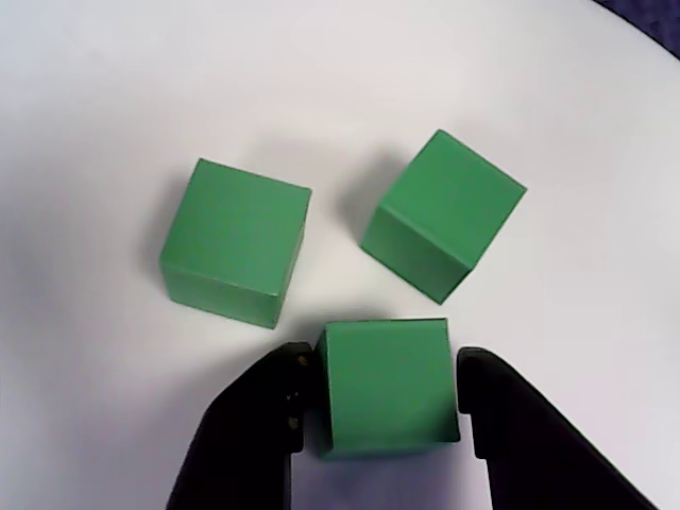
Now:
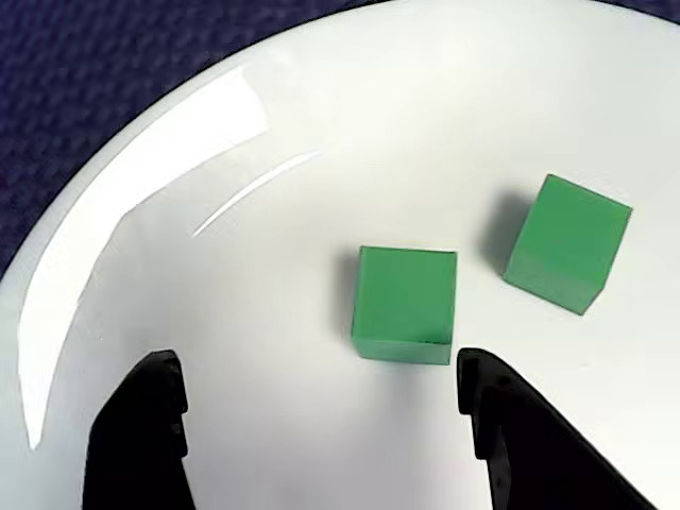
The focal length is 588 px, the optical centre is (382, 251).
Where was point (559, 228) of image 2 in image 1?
[438, 191]
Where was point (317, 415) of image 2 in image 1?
[113, 358]
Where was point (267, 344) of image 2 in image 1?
[79, 265]
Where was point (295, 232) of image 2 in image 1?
[142, 149]
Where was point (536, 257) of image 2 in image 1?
[402, 217]
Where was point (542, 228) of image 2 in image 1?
[417, 186]
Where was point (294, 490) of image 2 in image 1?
[75, 441]
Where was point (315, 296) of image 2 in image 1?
[142, 222]
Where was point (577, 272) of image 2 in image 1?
[451, 245]
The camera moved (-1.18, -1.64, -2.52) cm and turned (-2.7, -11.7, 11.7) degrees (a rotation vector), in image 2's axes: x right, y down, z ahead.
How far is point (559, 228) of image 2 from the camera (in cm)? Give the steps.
Same point in image 1: (438, 191)
Lens distortion: too large to triangulate
Depth ~ 13.8 cm
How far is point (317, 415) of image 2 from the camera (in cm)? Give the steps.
Same point in image 1: (113, 358)
Lens distortion: too large to triangulate
Depth ~ 14.8 cm
